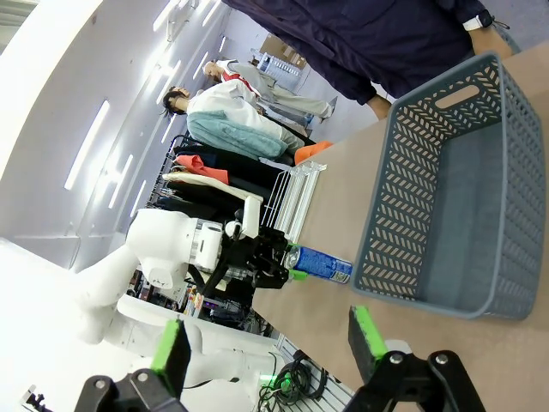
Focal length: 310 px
Is the point at (426, 34) nearer than 100 cm to the camera or not? Yes
Tell me whether the point at (277, 399) is closer to the camera than the point at (384, 33). No
Please tell me the depth of the point at (138, 396) as seen from the camera. Measure in cm. 7.9
is the point at (509, 375) nearer to camera compared to the point at (305, 380) Yes
What distance separates the point at (537, 258) from the camera? Measure in cm. 26.5
